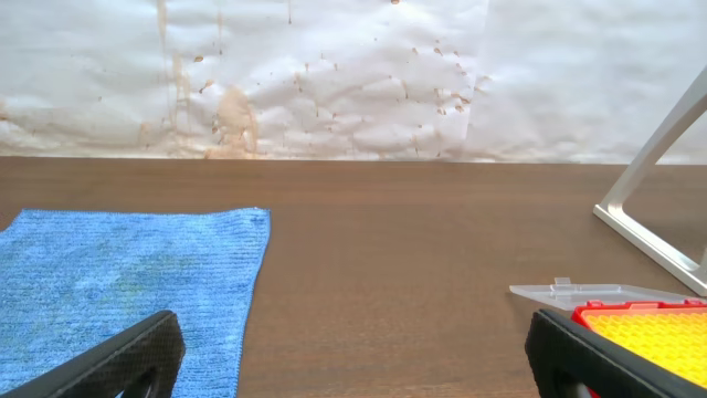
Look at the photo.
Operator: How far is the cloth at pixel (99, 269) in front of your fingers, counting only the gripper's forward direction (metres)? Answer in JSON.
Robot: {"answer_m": 0.192}
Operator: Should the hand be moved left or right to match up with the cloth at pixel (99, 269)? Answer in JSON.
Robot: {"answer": "left"}
